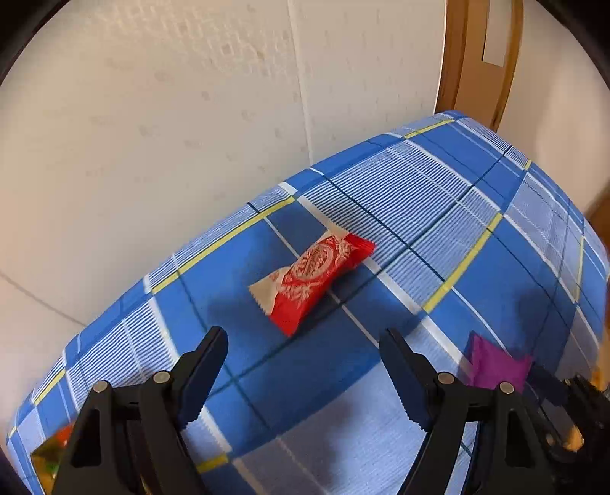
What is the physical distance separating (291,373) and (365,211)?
0.503 feet

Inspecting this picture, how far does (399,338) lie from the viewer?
3.78 inches

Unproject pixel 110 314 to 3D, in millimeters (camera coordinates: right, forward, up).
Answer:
(-211, 186, -54)

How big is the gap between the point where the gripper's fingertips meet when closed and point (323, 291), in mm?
42

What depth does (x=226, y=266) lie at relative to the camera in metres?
0.197

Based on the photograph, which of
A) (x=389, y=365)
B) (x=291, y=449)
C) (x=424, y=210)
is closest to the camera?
(x=389, y=365)

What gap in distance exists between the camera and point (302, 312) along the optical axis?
0.157m

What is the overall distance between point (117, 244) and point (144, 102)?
14.6cm

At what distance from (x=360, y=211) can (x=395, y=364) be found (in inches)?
6.08

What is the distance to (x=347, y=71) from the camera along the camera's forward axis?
0.211 m

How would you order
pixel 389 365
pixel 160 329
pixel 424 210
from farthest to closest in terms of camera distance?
pixel 424 210
pixel 160 329
pixel 389 365

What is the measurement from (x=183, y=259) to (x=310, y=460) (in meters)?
0.205

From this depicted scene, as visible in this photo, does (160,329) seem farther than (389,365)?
Yes

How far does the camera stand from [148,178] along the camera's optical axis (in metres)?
0.174

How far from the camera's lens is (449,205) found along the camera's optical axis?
0.674 ft

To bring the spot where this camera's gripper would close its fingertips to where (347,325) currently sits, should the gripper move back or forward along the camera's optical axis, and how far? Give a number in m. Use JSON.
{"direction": "forward", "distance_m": 0.032}

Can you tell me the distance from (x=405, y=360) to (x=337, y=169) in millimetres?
216

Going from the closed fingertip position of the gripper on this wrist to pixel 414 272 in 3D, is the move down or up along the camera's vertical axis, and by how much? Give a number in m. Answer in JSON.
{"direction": "up", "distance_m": 0.028}

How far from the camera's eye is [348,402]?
0.136 meters

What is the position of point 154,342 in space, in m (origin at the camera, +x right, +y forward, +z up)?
(-0.133, 0.169, -0.069)

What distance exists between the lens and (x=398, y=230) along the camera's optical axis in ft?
0.644

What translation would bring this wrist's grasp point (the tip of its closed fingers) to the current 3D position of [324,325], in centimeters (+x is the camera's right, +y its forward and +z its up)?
(1.5, 3.4, -0.9)

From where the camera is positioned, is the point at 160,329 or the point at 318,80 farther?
the point at 318,80

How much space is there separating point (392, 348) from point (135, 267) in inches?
10.65

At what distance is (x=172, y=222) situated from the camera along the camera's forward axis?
0.224 meters

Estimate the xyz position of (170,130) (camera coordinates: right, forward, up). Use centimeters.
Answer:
(-11.9, 15.8, 11.9)

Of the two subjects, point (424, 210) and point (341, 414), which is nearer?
point (341, 414)
